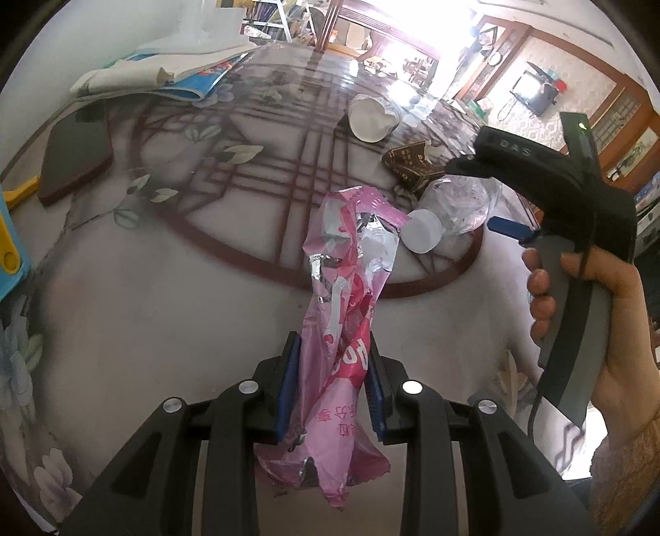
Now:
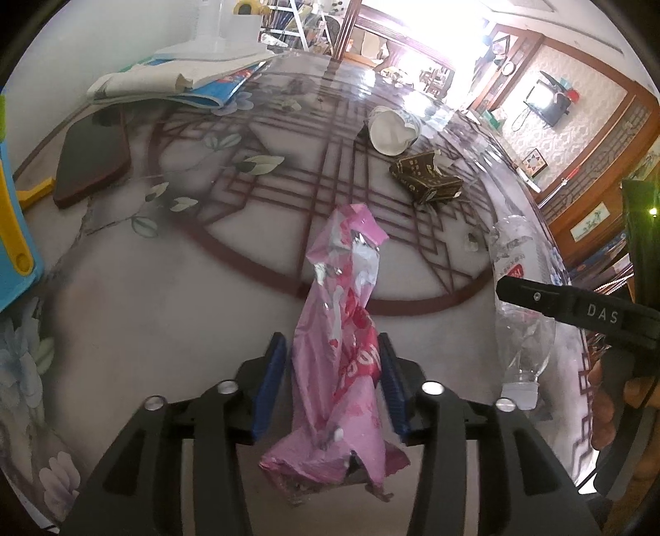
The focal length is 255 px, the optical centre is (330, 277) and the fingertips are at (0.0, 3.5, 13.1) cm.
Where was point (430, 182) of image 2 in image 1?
[421, 171]
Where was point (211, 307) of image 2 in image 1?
[193, 296]
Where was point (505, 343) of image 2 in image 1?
[490, 326]
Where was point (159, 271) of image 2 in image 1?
[141, 262]
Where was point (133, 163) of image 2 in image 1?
[115, 157]
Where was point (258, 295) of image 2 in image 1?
[238, 281]
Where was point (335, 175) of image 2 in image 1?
[315, 163]
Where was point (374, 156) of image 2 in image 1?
[354, 144]
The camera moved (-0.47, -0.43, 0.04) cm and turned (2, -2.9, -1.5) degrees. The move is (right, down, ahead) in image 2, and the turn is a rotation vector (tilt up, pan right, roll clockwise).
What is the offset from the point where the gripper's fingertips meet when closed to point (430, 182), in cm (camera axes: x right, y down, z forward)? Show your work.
In image 1: (421, 171)
Lens distortion: too large to triangulate
Depth ≈ 21.4 cm
Right of the camera ≈ 9.4 cm
Down from the camera ≈ -9.0 cm
From the fingertips = (right, down, depth) - fingertips = (9.4, -9.0, 21.4) - (0.0, 3.5, 13.1) = (9.4, -12.5, 8.3) cm
Would closing now pinch that exact spot? no
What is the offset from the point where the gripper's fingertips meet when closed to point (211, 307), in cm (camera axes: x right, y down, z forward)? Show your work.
In image 1: (193, 296)
Lens distortion: too large to triangulate
Depth ≈ 12.5 cm
Right of the camera ≈ -6.4 cm
Down from the camera ≈ 1.6 cm
From the fingertips = (right, down, depth) - fingertips = (-6.4, 1.6, 12.5) - (0.0, 3.5, 13.1) = (-6.4, -1.9, -0.6) cm
Would closing now pinch that exact spot? no
